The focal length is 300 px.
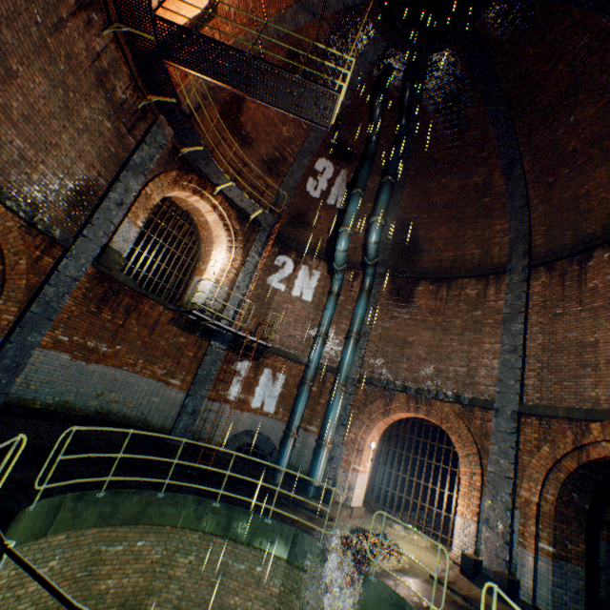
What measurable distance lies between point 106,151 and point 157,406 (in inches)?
317

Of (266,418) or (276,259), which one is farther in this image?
(276,259)

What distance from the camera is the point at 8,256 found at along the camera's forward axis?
6.69 meters

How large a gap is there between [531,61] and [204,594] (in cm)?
1898

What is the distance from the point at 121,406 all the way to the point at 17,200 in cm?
641

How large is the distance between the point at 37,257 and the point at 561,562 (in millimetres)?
14386

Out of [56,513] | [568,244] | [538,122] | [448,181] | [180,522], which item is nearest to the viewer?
[56,513]

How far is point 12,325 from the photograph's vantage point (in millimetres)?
7250

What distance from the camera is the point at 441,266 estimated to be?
13172 mm

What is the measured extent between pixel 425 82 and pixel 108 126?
1225 cm

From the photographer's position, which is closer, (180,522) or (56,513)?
(56,513)

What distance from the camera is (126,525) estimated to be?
704 cm

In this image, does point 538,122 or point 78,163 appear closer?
point 78,163

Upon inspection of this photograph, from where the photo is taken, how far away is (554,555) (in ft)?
23.4

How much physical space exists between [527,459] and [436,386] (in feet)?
10.9

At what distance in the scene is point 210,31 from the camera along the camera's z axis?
33.0ft

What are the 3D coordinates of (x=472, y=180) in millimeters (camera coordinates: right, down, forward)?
(7121, -5295, 12984)

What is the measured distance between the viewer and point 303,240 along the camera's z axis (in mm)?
14570

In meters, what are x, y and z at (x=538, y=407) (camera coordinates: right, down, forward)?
(6.50, 2.86, 8.51)

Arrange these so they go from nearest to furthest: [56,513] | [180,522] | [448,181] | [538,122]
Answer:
[56,513] < [180,522] < [538,122] < [448,181]

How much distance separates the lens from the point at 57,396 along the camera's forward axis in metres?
8.44

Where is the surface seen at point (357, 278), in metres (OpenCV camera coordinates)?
(2.47, -1.22, 14.25)

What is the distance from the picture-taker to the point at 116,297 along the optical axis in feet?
31.2
